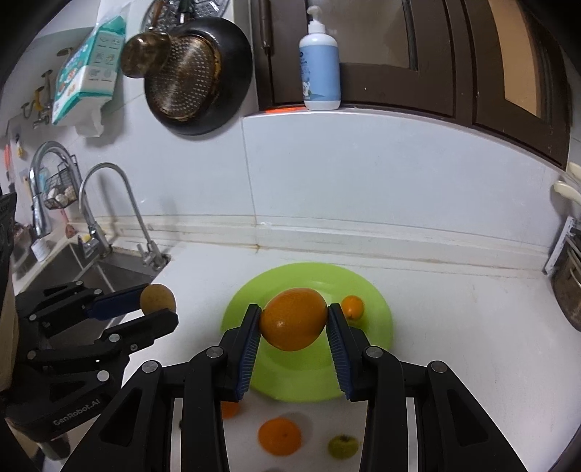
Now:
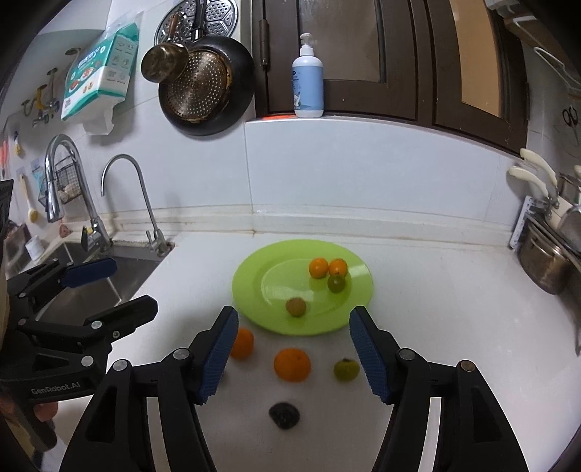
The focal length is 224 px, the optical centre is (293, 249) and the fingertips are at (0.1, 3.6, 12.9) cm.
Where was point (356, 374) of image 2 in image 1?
[353, 454]
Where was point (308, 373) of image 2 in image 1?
[297, 447]
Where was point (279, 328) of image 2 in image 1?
[270, 388]
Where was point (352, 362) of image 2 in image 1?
[351, 442]
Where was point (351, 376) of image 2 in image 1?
[347, 455]
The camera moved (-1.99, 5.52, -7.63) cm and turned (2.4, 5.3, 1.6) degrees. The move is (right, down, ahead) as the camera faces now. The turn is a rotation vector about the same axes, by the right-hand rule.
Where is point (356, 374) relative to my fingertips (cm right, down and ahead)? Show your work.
Match in image 1: (353, 454)
Lens distortion: too large to triangulate
Depth by eye ≈ 20.9 cm
Right of the camera ≈ 6.8 cm
Down from the camera ≈ 13.6 cm
From the fingertips = (right, down, depth) − fingertips = (6.8, 13.6, 20.9) − (0.1, 3.6, 12.9) = (6.7, 10.0, 8.0) cm
Would the fingertips close on that exact spot? no
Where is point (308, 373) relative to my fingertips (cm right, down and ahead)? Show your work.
Match in image 1: (297, 447)
Lens distortion: too large to triangulate
Depth by eye ≈ 21.2 cm
Right of the camera ≈ 1.5 cm
Down from the camera ≈ 13.1 cm
From the fingertips = (right, down, depth) − fingertips = (1.5, 13.1, 21.2) − (0.1, 3.6, 12.9) = (1.4, 9.5, 8.3) cm
Would the fingertips close on that exact spot? no
